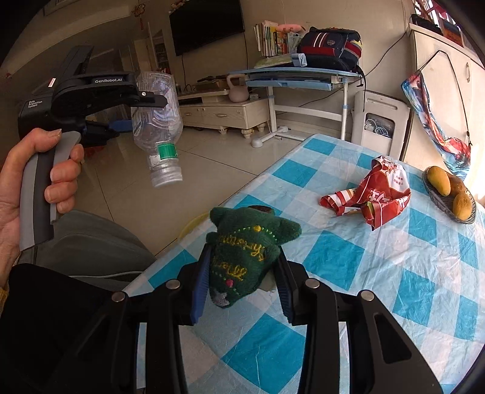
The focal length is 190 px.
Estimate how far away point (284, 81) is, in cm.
86.3
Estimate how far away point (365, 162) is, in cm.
28.4
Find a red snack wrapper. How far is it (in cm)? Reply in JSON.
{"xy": [382, 195], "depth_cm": 18.5}
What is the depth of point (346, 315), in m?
0.060
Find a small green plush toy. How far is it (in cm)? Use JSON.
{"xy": [248, 238], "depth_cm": 9.6}
